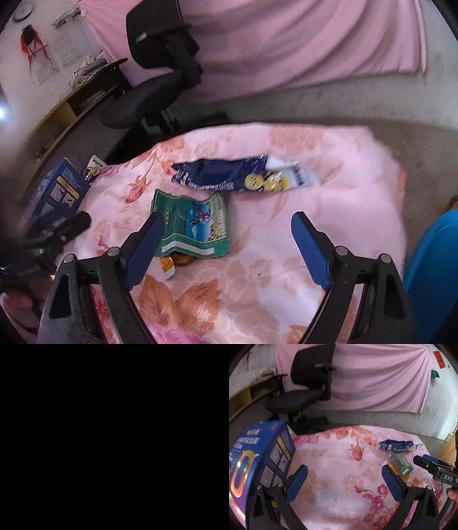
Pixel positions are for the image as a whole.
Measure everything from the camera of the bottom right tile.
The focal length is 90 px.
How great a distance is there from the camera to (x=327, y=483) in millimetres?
124

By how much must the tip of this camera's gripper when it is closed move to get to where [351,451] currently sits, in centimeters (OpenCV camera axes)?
(1.8, -1.1, 6.2)

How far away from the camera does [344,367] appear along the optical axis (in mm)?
621

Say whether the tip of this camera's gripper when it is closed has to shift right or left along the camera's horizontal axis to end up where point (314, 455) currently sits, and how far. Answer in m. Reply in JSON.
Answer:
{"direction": "left", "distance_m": 0.058}

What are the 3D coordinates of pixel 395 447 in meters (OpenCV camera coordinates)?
(0.129, 0.018, 0.193)

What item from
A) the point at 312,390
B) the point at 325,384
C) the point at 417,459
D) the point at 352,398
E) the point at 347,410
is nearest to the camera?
the point at 417,459

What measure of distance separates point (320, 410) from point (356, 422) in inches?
19.43

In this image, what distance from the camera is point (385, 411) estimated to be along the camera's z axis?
3.070ft

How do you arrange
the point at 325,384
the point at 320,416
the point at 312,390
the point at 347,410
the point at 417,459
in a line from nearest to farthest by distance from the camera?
the point at 417,459, the point at 325,384, the point at 312,390, the point at 347,410, the point at 320,416

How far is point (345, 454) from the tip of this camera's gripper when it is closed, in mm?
52

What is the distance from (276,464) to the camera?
9.7 centimetres

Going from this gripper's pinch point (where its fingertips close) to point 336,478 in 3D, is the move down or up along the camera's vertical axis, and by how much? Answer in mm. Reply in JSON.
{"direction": "down", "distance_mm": 27}

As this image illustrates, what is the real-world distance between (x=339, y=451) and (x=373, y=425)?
42.26 inches

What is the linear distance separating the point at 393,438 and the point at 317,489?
0.244 meters

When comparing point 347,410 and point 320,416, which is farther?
point 320,416

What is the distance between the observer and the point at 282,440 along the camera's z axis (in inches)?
4.56

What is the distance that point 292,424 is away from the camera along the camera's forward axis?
3.316ft

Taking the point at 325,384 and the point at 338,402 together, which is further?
the point at 338,402

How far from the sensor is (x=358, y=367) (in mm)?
618

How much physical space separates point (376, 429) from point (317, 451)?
186mm

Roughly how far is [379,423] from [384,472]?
114.7 centimetres

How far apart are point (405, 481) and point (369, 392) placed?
89.9 centimetres

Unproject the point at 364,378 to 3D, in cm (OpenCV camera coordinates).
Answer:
(20.8, -61.7, 69.9)

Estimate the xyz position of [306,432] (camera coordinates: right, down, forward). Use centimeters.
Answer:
(-39.2, -7.7, 85.5)

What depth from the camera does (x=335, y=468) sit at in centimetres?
14.9

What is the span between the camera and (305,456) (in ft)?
0.521

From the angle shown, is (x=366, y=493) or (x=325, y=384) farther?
(x=325, y=384)
